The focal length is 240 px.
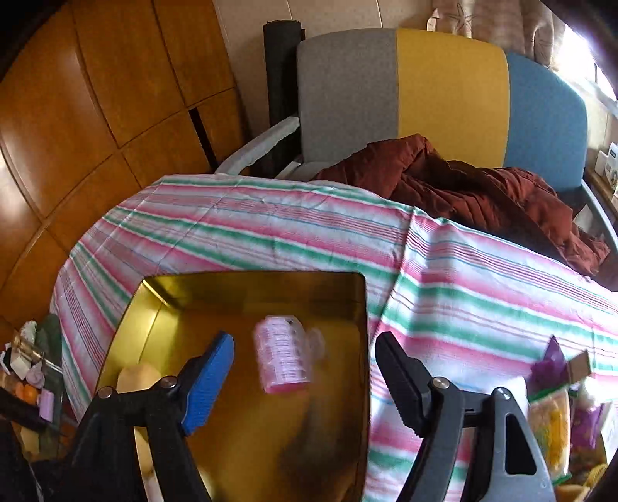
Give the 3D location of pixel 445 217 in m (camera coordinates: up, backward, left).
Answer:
(0.085, -0.336, -0.234)

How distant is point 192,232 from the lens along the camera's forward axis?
1.268 ft

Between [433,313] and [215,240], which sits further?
[215,240]

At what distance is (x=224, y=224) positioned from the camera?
378 mm

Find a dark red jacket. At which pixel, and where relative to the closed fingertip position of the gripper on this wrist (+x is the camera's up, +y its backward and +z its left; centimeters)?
[464, 193], offset (17.1, -20.6, -28.3)

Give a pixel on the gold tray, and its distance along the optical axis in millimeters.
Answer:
[363,309], 185 millimeters

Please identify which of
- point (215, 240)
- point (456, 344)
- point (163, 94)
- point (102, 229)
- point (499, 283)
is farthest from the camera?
point (163, 94)

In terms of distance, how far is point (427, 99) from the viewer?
0.520 m

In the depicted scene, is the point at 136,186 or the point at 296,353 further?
the point at 136,186

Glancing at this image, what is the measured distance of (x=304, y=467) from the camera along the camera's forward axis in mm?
149

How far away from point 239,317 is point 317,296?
9.2 cm

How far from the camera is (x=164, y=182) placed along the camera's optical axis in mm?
591

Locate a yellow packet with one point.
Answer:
(549, 429)

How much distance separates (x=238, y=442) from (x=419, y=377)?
18.3 centimetres

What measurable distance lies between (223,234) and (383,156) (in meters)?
0.326

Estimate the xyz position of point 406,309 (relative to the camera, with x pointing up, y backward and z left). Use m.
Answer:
(-0.042, -0.232, -0.108)

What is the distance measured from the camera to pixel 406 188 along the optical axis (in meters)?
0.388

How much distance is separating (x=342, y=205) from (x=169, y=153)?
0.886 meters

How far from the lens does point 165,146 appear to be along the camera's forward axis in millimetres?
782

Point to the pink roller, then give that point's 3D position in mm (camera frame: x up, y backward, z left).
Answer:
[284,355], at (-72, -189, 16)

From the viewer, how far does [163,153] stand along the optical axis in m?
0.789
